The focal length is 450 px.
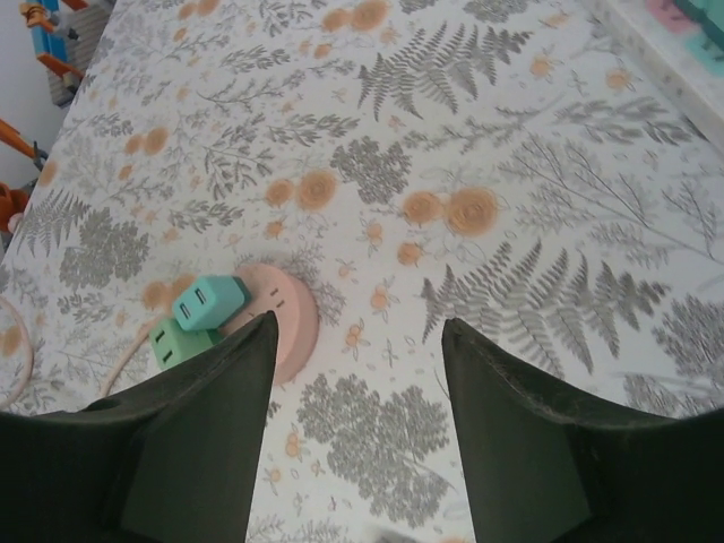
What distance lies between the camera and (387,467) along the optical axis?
31.0 centimetres

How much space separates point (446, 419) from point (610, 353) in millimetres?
113

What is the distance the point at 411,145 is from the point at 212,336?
228 millimetres

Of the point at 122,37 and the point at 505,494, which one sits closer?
the point at 505,494

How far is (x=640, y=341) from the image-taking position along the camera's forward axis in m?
0.268

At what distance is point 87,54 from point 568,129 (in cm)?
78.7

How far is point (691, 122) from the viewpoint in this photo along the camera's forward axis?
0.294m

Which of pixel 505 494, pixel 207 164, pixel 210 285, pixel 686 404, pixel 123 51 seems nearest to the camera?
pixel 505 494

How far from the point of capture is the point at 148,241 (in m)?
0.491

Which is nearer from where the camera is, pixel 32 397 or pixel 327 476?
pixel 327 476

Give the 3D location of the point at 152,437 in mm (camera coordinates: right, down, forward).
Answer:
(-30, 24, 63)

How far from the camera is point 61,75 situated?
0.713 metres

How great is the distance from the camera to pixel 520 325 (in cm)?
30.0

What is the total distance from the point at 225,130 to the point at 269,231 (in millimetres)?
152

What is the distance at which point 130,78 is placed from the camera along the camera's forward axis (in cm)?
61.0

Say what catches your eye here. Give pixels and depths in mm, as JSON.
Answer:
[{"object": "socket", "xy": [289, 322], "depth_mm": 345}]

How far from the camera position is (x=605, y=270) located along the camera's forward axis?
288 mm

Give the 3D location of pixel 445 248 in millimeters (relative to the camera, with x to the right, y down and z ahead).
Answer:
(62, -16, 340)
